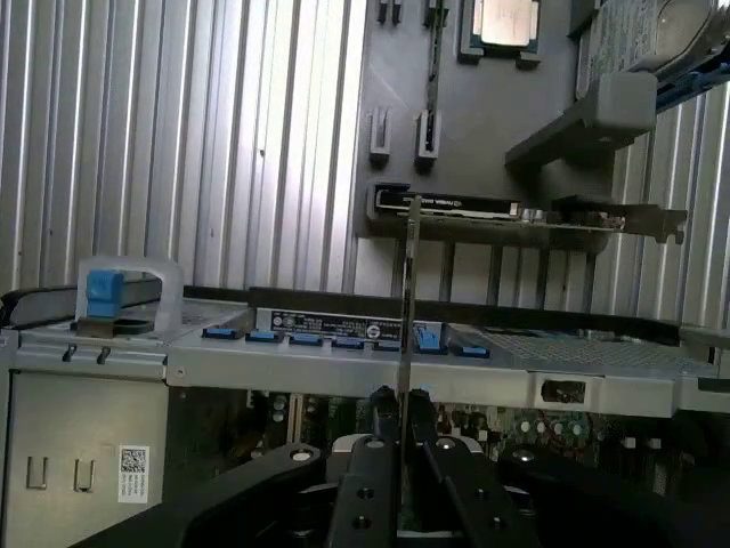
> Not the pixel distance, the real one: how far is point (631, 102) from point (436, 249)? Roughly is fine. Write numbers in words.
eighteen centimetres
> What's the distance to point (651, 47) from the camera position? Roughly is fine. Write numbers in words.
twenty-five centimetres
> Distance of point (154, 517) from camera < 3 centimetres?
no
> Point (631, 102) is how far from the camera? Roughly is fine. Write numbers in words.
twenty-two centimetres
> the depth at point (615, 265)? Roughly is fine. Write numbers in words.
thirty-seven centimetres
